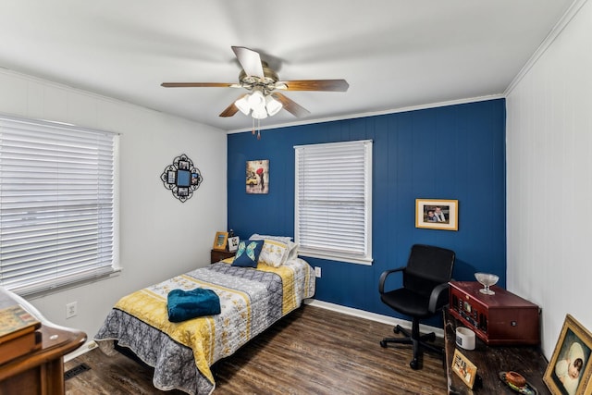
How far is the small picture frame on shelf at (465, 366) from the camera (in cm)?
152.1
